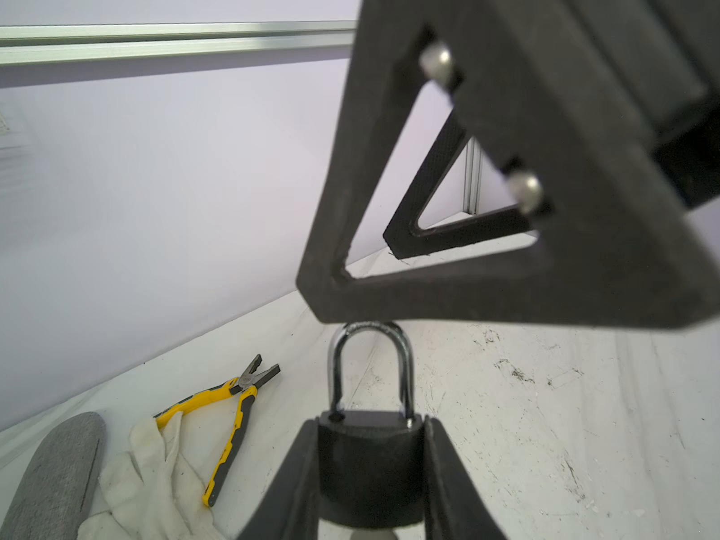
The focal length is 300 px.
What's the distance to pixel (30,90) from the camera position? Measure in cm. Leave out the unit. 34.8
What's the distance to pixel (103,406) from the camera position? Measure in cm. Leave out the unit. 42.8
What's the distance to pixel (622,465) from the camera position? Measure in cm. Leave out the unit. 29.0
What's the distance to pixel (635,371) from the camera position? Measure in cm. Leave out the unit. 36.9
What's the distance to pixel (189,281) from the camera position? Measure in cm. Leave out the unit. 51.6
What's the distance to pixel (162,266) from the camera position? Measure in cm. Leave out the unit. 48.6
